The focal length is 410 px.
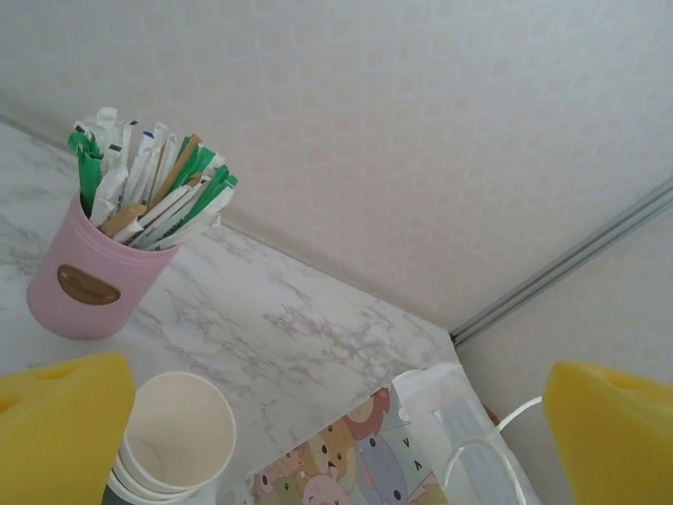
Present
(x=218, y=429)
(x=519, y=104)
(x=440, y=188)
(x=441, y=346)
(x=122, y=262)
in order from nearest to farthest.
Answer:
(x=218, y=429), (x=122, y=262), (x=519, y=104), (x=440, y=188), (x=441, y=346)

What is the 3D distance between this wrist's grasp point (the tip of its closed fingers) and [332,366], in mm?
603

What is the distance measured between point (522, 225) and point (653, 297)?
0.277 meters

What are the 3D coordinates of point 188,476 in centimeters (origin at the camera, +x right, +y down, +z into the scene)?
(-12.1, 18.7, 33.8)

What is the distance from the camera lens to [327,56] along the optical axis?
0.572 m

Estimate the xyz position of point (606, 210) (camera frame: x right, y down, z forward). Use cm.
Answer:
(57.1, -8.4, 85.9)

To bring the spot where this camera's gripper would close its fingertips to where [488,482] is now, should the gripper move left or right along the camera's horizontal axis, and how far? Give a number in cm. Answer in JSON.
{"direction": "right", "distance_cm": 12.8}

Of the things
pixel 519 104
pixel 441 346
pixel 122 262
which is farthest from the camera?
pixel 441 346

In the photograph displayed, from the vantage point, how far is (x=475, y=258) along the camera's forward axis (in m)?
0.906

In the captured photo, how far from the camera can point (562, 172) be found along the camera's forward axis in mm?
764

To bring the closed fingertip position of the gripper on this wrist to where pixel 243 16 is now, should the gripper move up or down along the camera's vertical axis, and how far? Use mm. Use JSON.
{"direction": "up", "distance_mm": 333}

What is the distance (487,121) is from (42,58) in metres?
0.650

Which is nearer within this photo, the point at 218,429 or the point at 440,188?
the point at 218,429

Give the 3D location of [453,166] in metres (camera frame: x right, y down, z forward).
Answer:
(0.210, -0.148, 0.727)

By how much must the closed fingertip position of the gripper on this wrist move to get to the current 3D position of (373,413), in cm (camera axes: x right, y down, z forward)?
(2.7, 9.0, 20.5)

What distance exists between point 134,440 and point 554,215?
82.9 centimetres

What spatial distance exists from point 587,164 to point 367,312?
50.5 centimetres

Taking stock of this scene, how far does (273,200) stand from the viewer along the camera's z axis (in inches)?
28.89

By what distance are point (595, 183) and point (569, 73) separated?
0.267m

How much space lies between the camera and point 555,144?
0.719m

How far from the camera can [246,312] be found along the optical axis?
24.63 inches

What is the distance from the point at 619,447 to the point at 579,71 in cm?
71.8

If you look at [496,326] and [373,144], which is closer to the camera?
[373,144]

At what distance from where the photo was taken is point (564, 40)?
59.2 centimetres

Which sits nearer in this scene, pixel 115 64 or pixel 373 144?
pixel 115 64

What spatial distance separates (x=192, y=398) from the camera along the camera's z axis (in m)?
0.345

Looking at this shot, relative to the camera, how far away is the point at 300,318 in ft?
2.299
